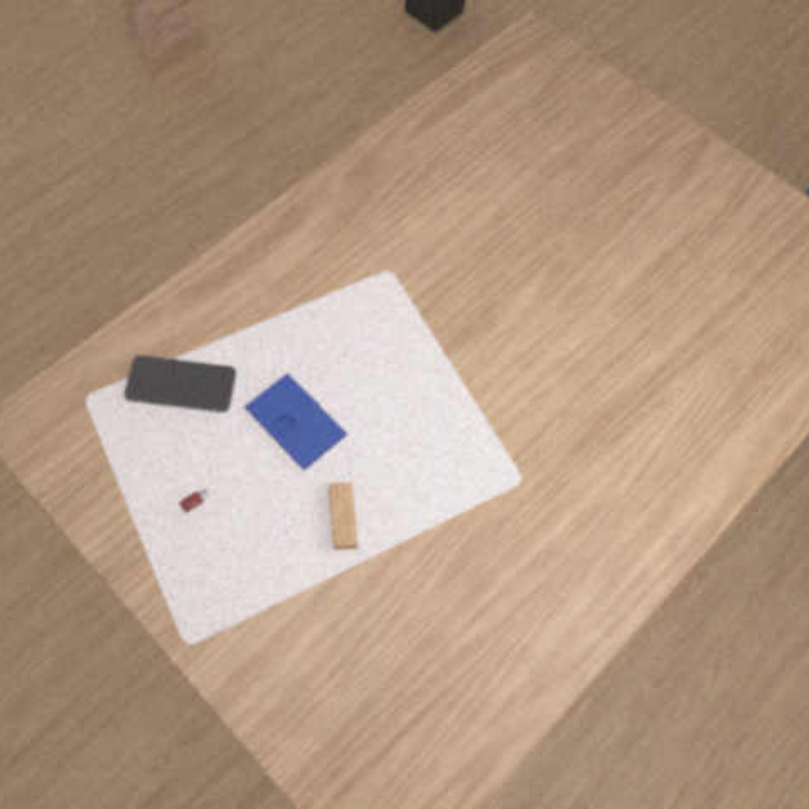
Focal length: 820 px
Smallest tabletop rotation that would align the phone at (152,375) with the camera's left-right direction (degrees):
5
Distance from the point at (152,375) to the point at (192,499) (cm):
20.2
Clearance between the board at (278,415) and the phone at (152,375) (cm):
2.1
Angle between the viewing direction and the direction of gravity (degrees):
26
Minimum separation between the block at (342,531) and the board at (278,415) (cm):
4.1
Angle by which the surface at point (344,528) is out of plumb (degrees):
90
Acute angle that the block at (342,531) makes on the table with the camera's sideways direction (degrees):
83
